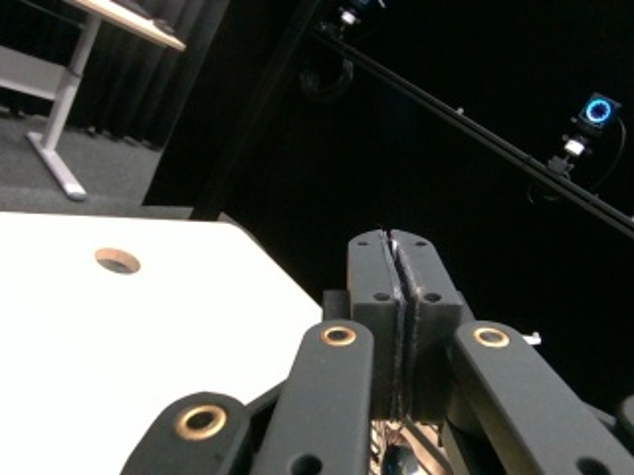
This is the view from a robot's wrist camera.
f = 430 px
Work out which of the point at (88, 76) and the point at (549, 202) is closer to the camera. Format: JSON
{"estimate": "point at (549, 202)"}
The point at (347, 147) from the point at (88, 76), distance in metres? Format: JSON
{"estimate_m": 1.47}
What is the depth value of the point at (597, 331) in metres? Format: JSON
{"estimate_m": 1.11}
Pick the nearer of the point at (254, 177) and the point at (355, 232). Format: JSON
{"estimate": "point at (355, 232)"}
